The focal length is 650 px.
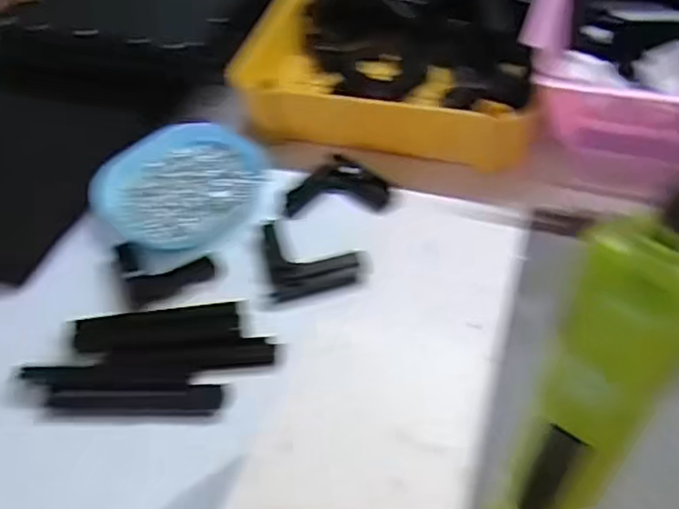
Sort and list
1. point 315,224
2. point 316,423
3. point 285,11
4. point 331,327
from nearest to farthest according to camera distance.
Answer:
1. point 316,423
2. point 331,327
3. point 315,224
4. point 285,11

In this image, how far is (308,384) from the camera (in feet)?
1.438

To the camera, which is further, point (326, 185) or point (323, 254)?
point (326, 185)

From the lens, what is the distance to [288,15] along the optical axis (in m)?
0.669

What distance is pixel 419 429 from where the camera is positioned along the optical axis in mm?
406

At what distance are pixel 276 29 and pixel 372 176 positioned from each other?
0.678 ft

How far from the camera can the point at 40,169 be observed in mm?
548

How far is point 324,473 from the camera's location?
1.307 feet

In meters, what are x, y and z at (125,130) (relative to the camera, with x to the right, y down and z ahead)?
(-0.201, -0.117, 0.615)

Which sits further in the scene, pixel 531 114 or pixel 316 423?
pixel 531 114

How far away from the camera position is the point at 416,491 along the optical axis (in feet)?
1.266

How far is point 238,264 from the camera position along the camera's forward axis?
51.2cm

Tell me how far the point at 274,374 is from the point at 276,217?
14.6 centimetres

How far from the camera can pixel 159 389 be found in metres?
0.450

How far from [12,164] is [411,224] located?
339mm

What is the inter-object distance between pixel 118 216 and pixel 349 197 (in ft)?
0.641

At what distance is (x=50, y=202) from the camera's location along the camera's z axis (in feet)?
1.794

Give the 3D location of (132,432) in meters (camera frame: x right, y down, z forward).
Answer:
(-0.137, 0.117, 0.431)

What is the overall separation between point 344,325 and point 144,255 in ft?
0.588

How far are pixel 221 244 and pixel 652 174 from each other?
0.348 m

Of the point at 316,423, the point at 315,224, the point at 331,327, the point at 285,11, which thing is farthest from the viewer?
the point at 285,11

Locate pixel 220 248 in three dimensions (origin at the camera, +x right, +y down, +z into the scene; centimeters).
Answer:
(-9.6, -0.5, 52.4)

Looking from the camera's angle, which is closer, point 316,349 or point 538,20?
point 316,349
